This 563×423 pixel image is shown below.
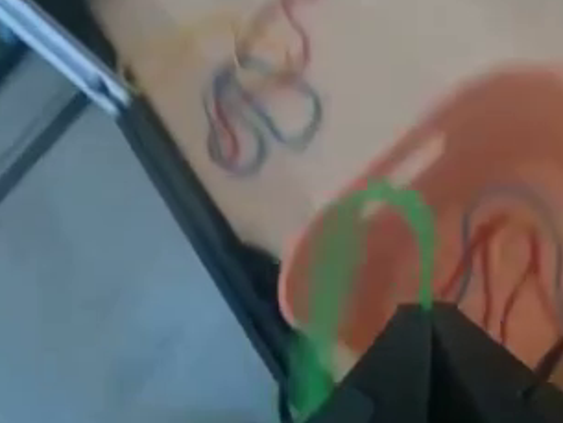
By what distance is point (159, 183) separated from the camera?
0.392m

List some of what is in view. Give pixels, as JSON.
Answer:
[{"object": "green band", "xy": [423, 239]}]

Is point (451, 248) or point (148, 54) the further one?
point (148, 54)

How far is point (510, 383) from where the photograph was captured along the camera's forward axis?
7.2 centimetres

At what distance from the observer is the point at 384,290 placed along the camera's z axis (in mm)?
292

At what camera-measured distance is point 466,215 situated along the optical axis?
11.18 inches

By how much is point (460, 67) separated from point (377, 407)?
0.892 feet

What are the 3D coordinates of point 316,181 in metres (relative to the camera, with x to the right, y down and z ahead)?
(0.021, -0.016, 0.337)

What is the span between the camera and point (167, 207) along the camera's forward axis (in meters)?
0.384

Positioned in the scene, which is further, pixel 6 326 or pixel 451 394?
pixel 6 326

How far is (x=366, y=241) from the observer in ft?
0.859

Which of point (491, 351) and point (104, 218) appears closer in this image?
point (491, 351)

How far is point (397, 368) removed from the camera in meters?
0.078

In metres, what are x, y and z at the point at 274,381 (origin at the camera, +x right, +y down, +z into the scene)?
(-0.003, 0.091, 0.321)

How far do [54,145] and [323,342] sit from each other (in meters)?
0.288

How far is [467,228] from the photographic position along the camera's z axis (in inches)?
11.11

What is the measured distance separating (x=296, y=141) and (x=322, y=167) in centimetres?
2.4

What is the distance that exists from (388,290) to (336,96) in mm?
116
